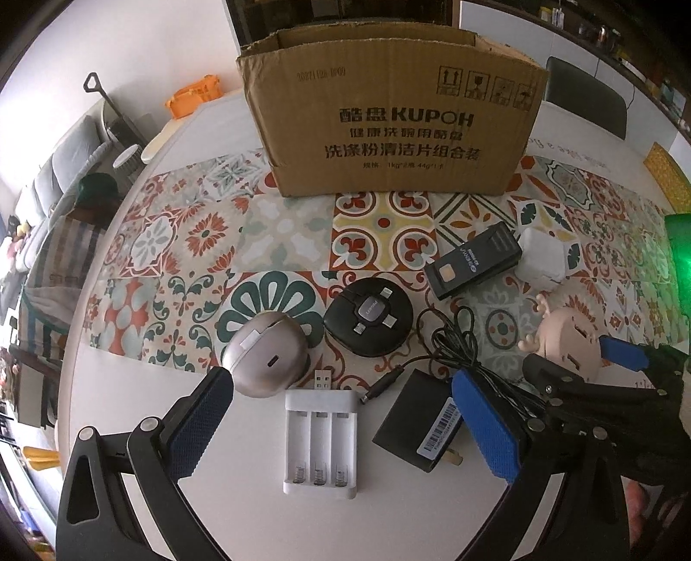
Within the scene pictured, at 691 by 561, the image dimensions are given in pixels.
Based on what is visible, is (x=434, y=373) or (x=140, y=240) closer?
(x=434, y=373)

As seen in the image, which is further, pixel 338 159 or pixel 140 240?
pixel 140 240

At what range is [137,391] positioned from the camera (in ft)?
0.595

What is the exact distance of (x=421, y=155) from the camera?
0.639 feet

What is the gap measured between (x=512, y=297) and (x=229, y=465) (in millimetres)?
256

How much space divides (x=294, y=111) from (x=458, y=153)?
137 millimetres

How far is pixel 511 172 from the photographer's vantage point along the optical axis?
198 millimetres

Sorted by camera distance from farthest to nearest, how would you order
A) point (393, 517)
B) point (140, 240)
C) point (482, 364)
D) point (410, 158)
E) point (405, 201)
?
point (140, 240), point (405, 201), point (410, 158), point (482, 364), point (393, 517)

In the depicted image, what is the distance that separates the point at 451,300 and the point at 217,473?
22.4cm

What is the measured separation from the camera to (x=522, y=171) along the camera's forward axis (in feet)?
0.817

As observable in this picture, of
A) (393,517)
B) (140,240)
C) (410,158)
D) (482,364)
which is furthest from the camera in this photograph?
(140,240)

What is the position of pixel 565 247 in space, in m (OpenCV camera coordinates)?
(0.229, -0.048, 0.199)

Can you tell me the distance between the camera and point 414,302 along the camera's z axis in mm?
194

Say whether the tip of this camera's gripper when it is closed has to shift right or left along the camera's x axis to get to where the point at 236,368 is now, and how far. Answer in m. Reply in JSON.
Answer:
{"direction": "left", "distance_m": 0.067}

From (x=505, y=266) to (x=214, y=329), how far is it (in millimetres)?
227

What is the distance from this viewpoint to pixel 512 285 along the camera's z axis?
0.189 m

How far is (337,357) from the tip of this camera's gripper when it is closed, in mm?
53

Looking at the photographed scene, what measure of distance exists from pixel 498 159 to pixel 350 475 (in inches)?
10.83

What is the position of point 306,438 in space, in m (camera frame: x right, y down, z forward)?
(-0.023, 0.095, 0.154)

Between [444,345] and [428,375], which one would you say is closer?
[428,375]

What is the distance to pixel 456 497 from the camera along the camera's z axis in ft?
0.422

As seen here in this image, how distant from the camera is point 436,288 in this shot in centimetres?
17.5

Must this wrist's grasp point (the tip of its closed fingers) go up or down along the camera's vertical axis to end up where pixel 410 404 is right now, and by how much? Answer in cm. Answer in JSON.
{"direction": "down", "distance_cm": 2.7}

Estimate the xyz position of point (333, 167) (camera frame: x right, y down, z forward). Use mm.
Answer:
(-8, -109, 212)

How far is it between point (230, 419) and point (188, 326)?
91 millimetres

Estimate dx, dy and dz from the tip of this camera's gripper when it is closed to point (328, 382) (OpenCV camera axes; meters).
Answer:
(-0.010, 0.025, 0.040)

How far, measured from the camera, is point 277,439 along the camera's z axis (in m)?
0.160
